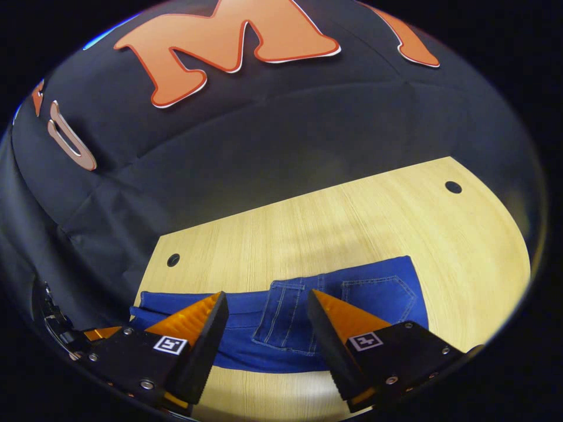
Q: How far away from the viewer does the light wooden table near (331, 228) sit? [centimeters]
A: 43.0
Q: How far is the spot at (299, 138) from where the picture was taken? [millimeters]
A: 370
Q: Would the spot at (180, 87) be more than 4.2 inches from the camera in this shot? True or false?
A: True
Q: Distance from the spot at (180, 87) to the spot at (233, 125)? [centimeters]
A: 13.9
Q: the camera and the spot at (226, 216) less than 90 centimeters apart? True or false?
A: True
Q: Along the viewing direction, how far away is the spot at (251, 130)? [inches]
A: 13.4
